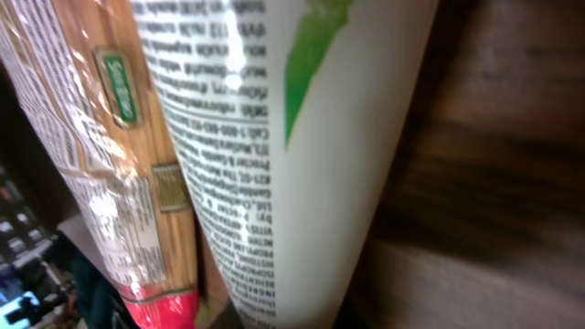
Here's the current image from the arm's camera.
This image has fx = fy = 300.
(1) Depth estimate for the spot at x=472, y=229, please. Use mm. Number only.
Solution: 75
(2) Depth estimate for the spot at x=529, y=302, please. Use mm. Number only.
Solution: 73
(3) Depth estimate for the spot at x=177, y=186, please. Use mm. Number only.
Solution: 150
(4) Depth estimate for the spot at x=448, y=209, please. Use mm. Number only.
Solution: 76
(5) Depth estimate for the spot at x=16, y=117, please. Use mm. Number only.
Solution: 360
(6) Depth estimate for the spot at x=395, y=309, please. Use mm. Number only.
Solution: 103
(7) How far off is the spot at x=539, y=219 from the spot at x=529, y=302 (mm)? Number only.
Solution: 25
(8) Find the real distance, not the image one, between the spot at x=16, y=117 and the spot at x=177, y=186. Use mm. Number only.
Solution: 355
